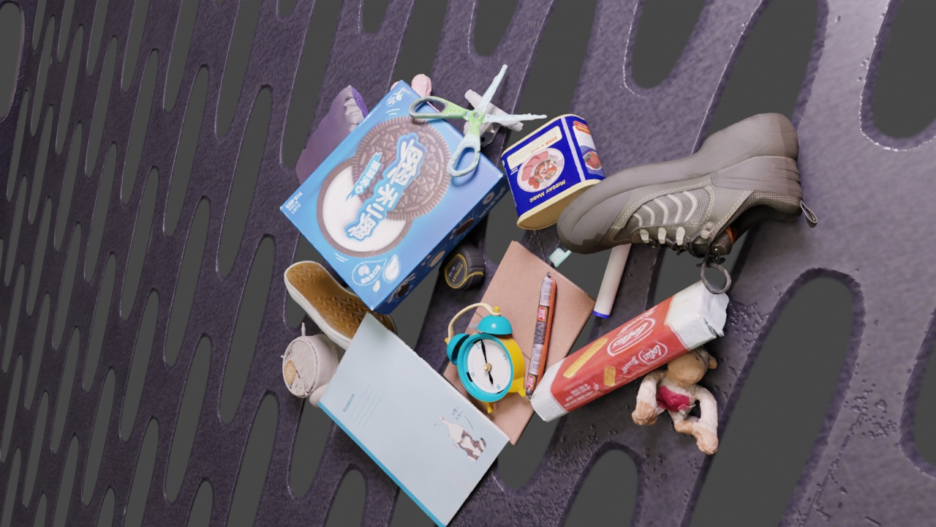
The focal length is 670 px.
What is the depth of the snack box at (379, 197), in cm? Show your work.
Opposite edges: (329, 265), (462, 132)
True size parallel to the image plane ≈ 24.3 cm
Size in pixels = √((462 - 329)² + (265 - 132)²) = 188 px
Distance = focal length × true size / size in pixels = 670 × 24.3 / 188 = 86.6 cm
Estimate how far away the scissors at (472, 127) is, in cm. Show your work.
Opposite edges: (453, 178), (540, 114)
True size parallel to the image plane ≈ 13.3 cm
Size in pixels = √((540 - 453)² + (178 - 114)²) = 108 px
Distance = focal length × true size / size in pixels = 670 × 13.3 / 108 = 82.5 cm
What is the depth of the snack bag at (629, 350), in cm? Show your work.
Opposite edges: (530, 400), (729, 299)
True size parallel to the image plane ≈ 23.0 cm
Size in pixels = √((729 - 530)² + (400 - 299)²) = 223 px
Distance = focal length × true size / size in pixels = 670 × 23.0 / 223 = 69.1 cm
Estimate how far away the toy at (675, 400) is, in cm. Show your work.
Opposite edges: (702, 347), (702, 452)
True size parallel to the image plane ≈ 10.3 cm
Size in pixels = 452 - 347 = 105 px
Distance = focal length × true size / size in pixels = 670 × 10.3 / 105 = 65.7 cm
